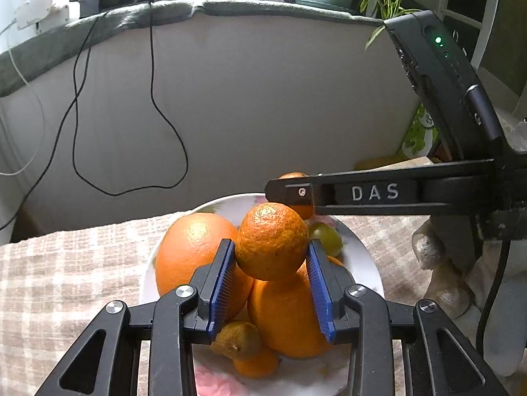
Which of the green fruit near (328, 239) or the small mandarin near (272, 241) could the wrist camera touch with a shorter straight move?
the small mandarin
If this were one lens of a stereo pair, which would show the smaller disparity between left and right images: the green fruit near (328, 239) or the small mandarin near (272, 241)?
the green fruit
